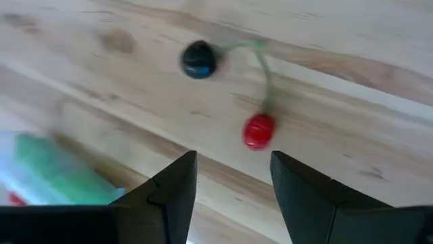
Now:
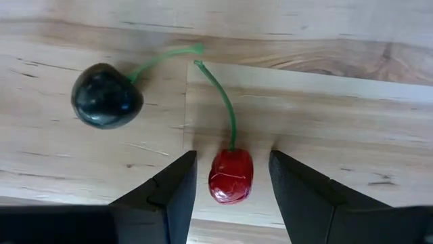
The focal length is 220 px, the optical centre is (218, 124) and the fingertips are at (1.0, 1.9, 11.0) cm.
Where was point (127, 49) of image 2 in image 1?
[218, 37]
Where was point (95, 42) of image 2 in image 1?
[201, 30]
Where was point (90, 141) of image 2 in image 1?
[178, 90]
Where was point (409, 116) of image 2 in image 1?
[401, 123]
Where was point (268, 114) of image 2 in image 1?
[295, 98]
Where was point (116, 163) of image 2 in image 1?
[186, 109]
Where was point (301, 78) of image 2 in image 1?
[324, 77]
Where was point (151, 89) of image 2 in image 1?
[225, 65]
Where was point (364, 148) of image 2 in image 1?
[363, 141]
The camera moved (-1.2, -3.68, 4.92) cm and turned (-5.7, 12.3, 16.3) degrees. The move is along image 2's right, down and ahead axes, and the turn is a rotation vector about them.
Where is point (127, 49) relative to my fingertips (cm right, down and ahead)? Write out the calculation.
Match in image 1: (218, 37)
Lens distortion: small
With the camera's turn undone = (218, 37) rotated by (5.7, -12.3, -16.3) degrees = (139, 18)
Disparity in y = 18 - 49 = -31 px
Pixels from centre = 18 - 124 = -106 px
Depth = (focal length · move down - pixels from centre · move ahead) / disparity = (220 · (-3.68) - (-106) · 4.92) / (-31) = (-809.6 - (-521.52)) / (-31) = -288.08 / (-31) = 9.3 cm
Right of the camera = (x - centre x) · depth / focal length = (127 - 218) · 9.3 / 220 = -3.8 cm
Down from the camera = (y - centre y) · depth / focal length = (49 - 124) · 9.3 / 220 = -3.2 cm
Offset = (right, down, depth) - fingertips = (-3.8, -3.2, 9.3) - (1.0, 1.9, 11.0) = (-4.8, -5.1, -1.7) cm
Would the fingertips close on that exact spot? no
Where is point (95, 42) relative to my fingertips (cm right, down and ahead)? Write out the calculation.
Match in image 1: (201, 30)
Lens distortion: small
With the camera's turn undone = (201, 30) rotated by (5.7, -12.3, -16.3) degrees = (118, 14)
Disparity in y = 14 - 42 = -28 px
Pixels from centre = 14 - 124 = -110 px
Depth = (focal length · move down - pixels from centre · move ahead) / disparity = (220 · (-3.68) - (-110) · 4.92) / (-28) = (-809.6 - (-541.2)) / (-28) = -268.4 / (-28) = 9.6 cm
Right of the camera = (x - centre x) · depth / focal length = (95 - 218) · 9.6 / 220 = -5.4 cm
Down from the camera = (y - centre y) · depth / focal length = (42 - 124) · 9.6 / 220 = -3.6 cm
Offset = (right, down, depth) - fingertips = (-5.4, -3.6, 9.6) - (1.0, 1.9, 11.0) = (-6.4, -5.5, -1.4) cm
Would the fingertips close on that exact spot? no
